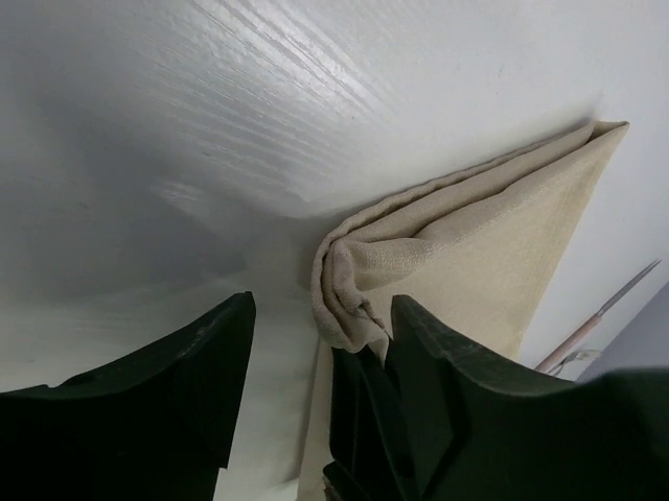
Please tell me the depth of point (109,259) as seen from the camera.
A: 13.0 cm
B: 22.4 cm
Answer: A
What's the z-distance of point (411,28) from the camera?
A: 2.1 cm
B: 14.1 cm
C: 4.0 cm
D: 7.5 cm
Answer: B
please estimate depth for point (42,38)
A: 17.3 cm
B: 9.1 cm
C: 2.6 cm
D: 4.8 cm
Answer: B
the depth at point (344,153)?
A: 24.2 cm
B: 10.2 cm
C: 15.7 cm
Answer: C
Which object has the greater depth, point (408,456) or point (561,402)?
A: point (408,456)
B: point (561,402)
Answer: A
What's the range from the camera to point (342,265)?
A: 17.3 cm
B: 2.8 cm
C: 9.5 cm
D: 5.2 cm
Answer: A
